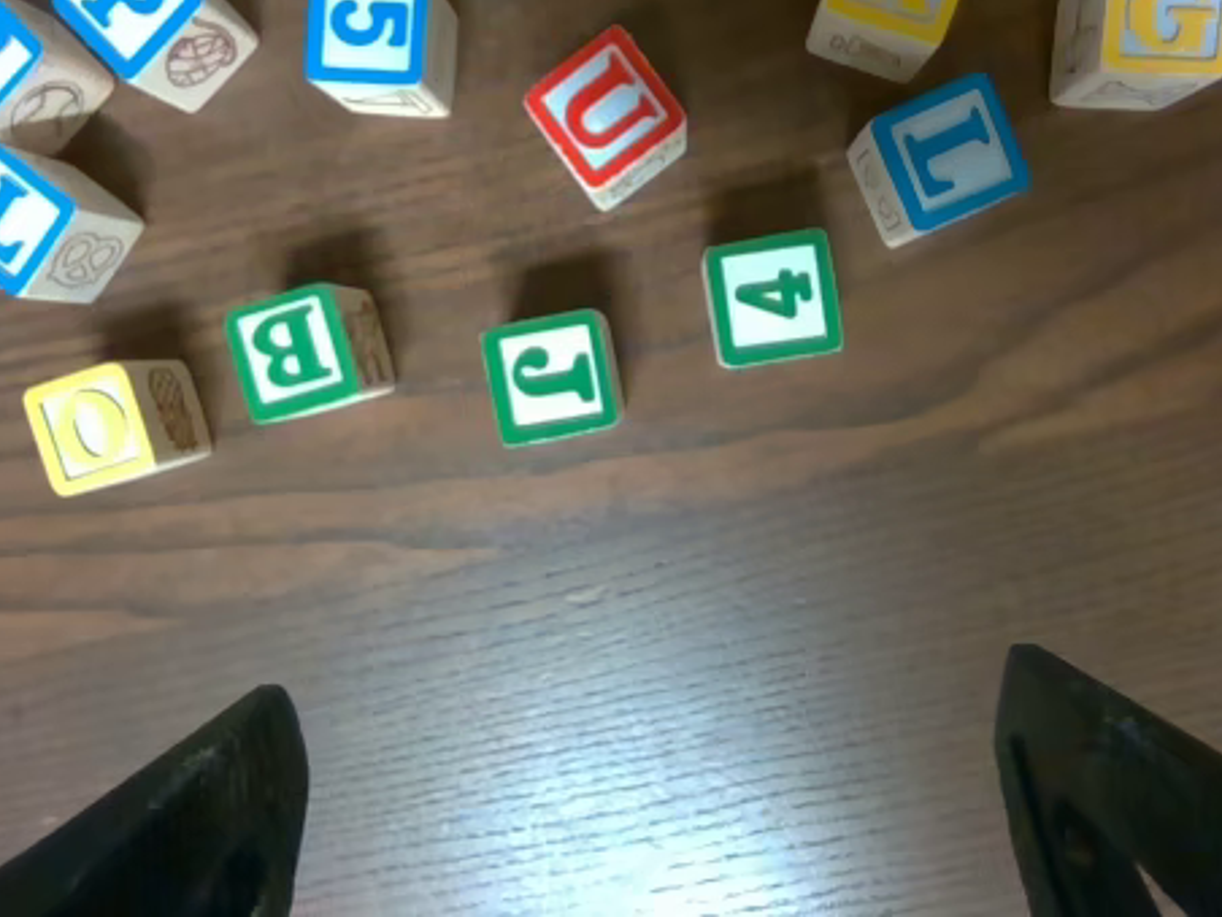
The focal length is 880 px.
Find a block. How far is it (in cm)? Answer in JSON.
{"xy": [606, 109], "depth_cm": 21.3}
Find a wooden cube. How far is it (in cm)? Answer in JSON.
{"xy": [120, 417], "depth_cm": 22.7}
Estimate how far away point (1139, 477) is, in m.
0.241
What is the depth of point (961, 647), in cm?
24.8
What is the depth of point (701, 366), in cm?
24.7
